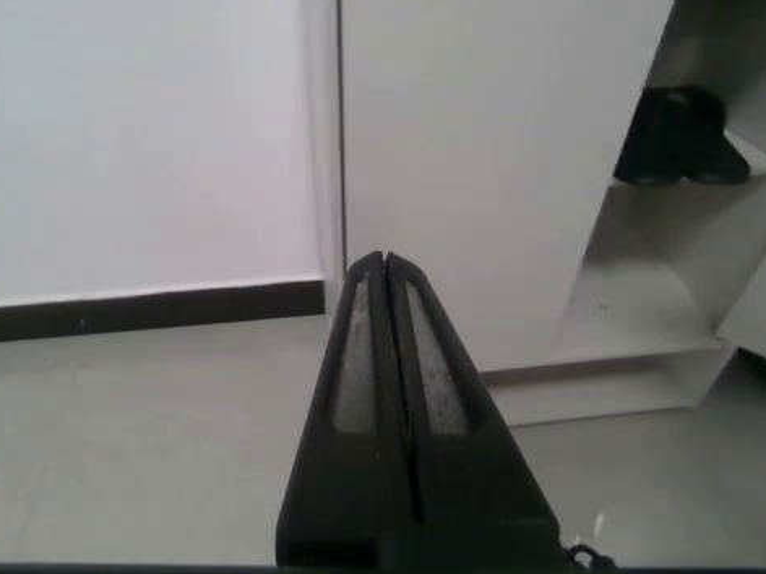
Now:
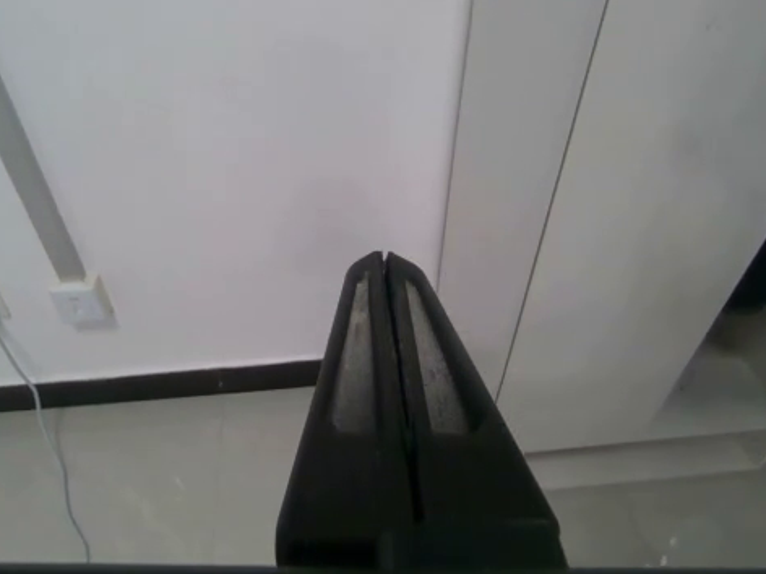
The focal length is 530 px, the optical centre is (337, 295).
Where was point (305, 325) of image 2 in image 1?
[167, 244]
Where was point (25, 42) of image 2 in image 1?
out of view
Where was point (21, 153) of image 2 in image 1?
out of view
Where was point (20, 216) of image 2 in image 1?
out of view
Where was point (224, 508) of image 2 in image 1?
[59, 462]
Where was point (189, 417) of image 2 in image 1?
[39, 361]
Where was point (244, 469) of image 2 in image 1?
[92, 418]
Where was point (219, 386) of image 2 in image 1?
[77, 325]
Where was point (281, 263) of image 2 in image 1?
[119, 157]
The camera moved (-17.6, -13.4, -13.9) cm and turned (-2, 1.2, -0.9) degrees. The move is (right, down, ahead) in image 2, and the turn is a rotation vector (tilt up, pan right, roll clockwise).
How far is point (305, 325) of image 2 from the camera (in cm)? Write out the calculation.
In image 1: (167, 244)
Lens distortion: small
Without the rotation = (167, 244) rotated by (2, -1.2, 0.9) degrees = (155, 222)
Parallax in x = 155 - 305 = -150 px
Pixels from centre = 155 - 337 = -182 px
Depth = (focal length × move right - pixels from centre × move ahead) / parallax = (530 × (-17.6) - (-182) × (-13.9)) / (-150) = (-9328 - 2529.8) / (-150) = -11857.8 / (-150) = 79.1 cm
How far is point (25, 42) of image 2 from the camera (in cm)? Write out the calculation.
In image 1: out of view, so can't triangulate
Depth by eye ≈ 51.6 cm
